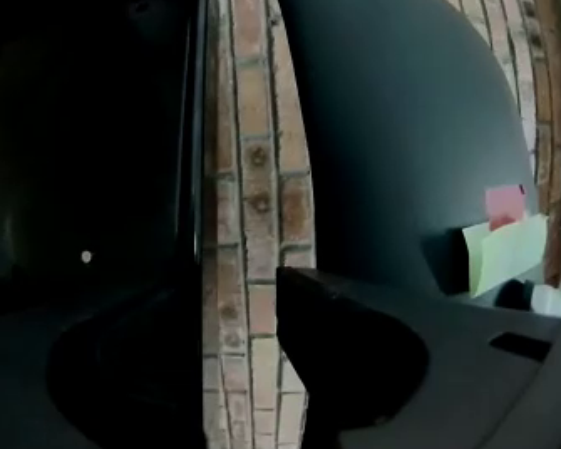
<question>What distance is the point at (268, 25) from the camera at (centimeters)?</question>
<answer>29.9 cm</answer>
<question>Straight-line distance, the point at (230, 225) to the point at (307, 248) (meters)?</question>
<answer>0.128 m</answer>
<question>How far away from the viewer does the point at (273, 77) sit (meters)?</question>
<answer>0.329 m</answer>
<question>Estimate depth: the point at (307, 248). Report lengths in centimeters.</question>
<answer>42.4 cm</answer>
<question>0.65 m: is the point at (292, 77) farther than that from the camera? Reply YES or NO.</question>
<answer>NO</answer>
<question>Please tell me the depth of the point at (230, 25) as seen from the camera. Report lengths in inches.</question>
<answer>11.7 in</answer>
